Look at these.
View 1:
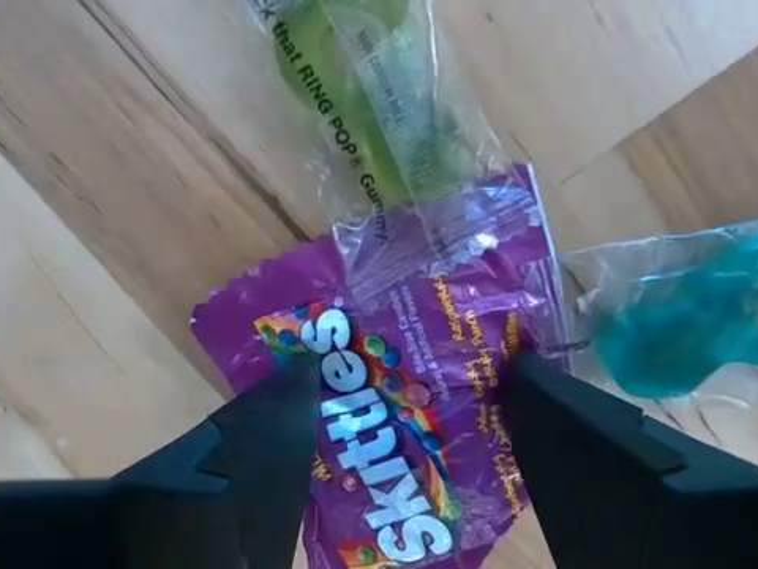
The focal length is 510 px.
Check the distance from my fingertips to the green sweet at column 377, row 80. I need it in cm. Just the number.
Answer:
5.9
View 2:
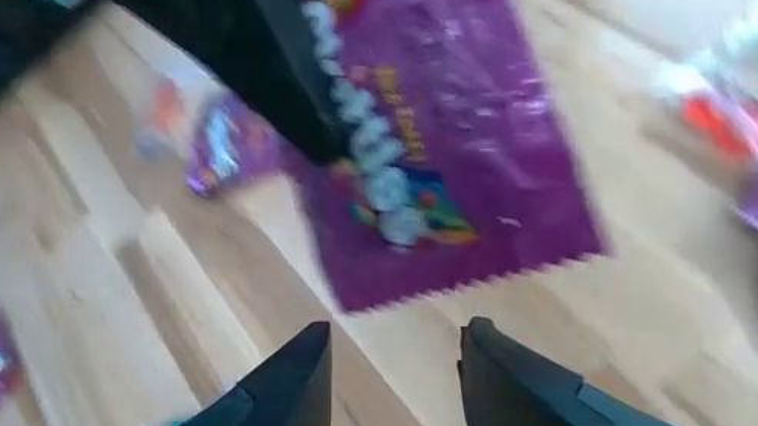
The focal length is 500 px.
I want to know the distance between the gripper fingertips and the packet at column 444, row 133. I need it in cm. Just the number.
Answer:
4.5
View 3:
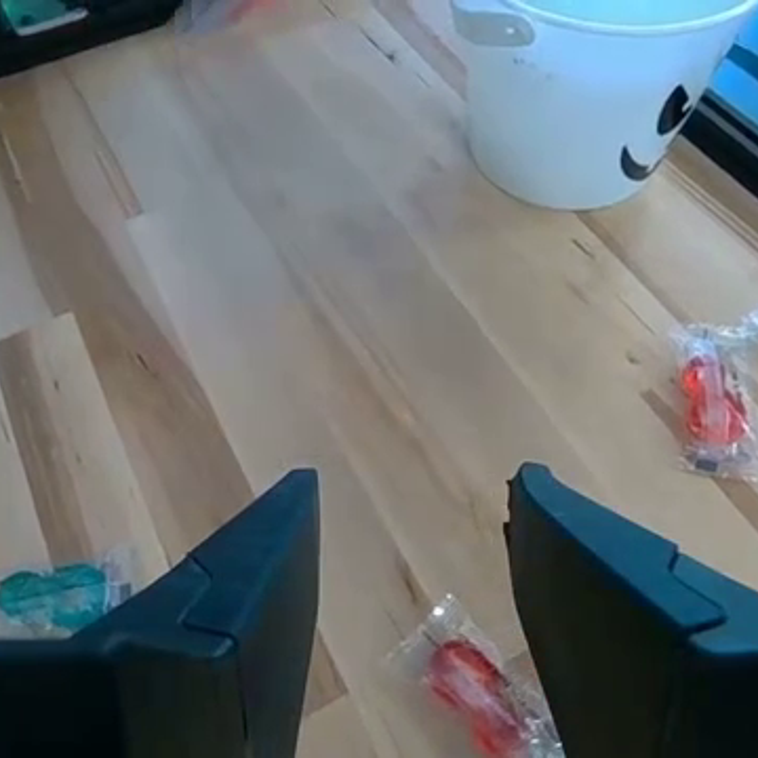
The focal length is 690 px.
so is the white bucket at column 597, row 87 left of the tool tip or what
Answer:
nope
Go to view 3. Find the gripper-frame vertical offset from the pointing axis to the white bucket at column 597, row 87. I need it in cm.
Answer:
up 7.1
